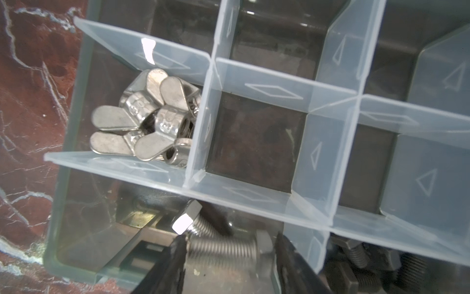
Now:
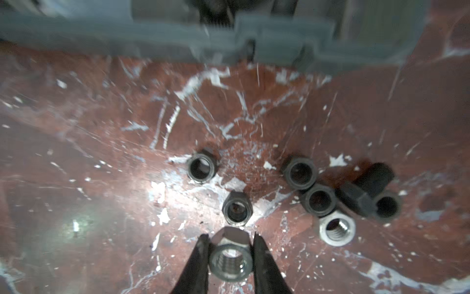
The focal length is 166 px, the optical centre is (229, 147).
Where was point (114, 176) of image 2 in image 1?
out of view
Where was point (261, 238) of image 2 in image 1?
moved
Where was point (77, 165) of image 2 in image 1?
out of view
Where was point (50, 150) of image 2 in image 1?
out of view
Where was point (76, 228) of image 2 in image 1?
out of view
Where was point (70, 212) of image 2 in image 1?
out of view
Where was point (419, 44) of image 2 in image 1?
out of view
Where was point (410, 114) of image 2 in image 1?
out of view
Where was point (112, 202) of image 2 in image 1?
out of view
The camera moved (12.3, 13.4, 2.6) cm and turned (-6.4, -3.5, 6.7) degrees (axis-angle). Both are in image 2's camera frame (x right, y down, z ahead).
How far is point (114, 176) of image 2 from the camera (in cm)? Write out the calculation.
Same point in image 1: out of view, so can't triangulate
Estimated depth ≈ 13.8 cm
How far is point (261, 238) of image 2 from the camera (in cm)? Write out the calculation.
Same point in image 1: it moved, so can't triangulate
Estimated depth ≈ 8.8 cm
